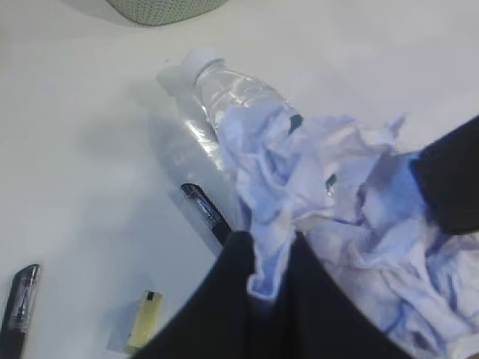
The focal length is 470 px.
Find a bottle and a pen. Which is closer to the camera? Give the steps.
Bottle: pixel (220, 86), depth ≈ 36.0 cm
Pen: pixel (19, 306), depth ≈ 26.8 cm
Comparison: 26.8 < 36.0
Closer: pen
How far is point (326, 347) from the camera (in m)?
0.071
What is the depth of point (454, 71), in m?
0.529
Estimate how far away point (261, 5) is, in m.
0.485
